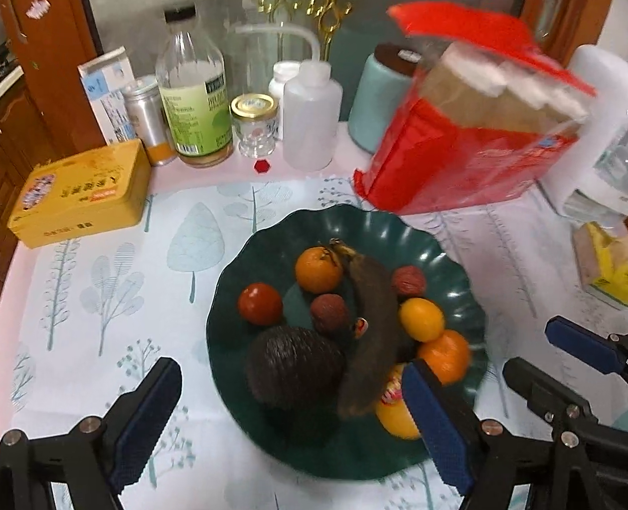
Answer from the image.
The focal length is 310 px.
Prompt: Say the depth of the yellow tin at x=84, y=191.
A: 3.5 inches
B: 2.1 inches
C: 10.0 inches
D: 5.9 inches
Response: C: 10.0 inches

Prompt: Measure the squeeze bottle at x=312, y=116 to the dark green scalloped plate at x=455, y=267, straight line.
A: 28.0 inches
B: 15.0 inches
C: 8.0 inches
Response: C: 8.0 inches

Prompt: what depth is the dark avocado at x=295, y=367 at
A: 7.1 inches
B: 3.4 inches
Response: A: 7.1 inches

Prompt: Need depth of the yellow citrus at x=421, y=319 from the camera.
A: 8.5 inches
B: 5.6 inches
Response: A: 8.5 inches

